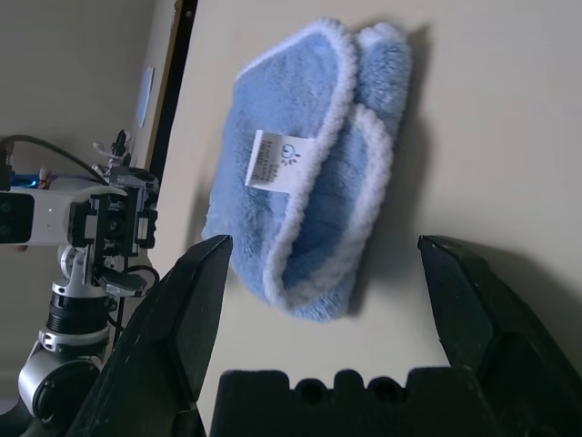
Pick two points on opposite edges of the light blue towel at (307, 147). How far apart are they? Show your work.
Actual size ~ 13.2 cm
Edges: (274, 305), (334, 21)
Size in pixels = sqrt((334 - 274)**2 + (305 - 21)**2) = 290 px
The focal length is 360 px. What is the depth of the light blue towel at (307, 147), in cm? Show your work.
Distance = focal length * actual size / size in pixels = 360 * 13.2 / 290 = 16.4 cm
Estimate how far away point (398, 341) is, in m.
0.135
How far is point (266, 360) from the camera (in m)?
0.225
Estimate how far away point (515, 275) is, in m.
0.102
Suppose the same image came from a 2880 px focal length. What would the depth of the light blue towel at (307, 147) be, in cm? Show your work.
Distance = focal length * actual size / size in pixels = 2880 * 13.2 / 290 = 131.1 cm
